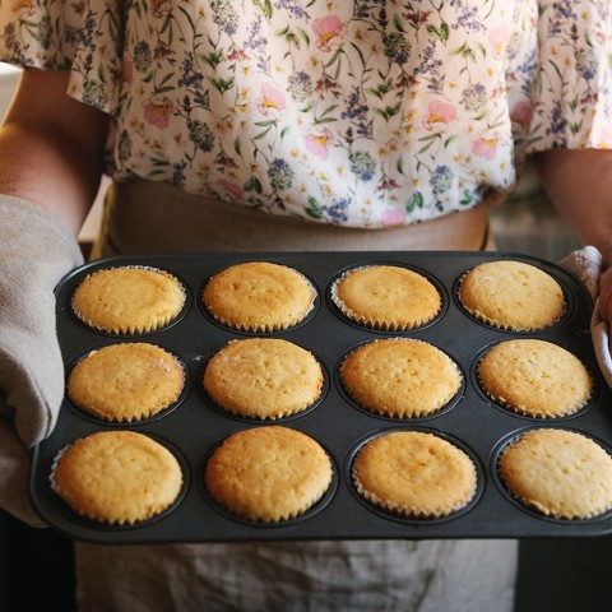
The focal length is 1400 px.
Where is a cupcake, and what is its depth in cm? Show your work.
Location: (117, 477)
Edge pixels: (51, 474), (181, 481)
Size in the image = sqrt((181 - 51)**2 + (481 - 474)**2) = 130 px
Real size ~ 6.9 cm
Distance from the camera = focal length * real size / size in the image = 1400 * 6.9 / 130 = 74.3 cm
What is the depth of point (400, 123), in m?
0.882
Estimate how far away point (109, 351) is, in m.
0.814
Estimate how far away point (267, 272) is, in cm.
86.4
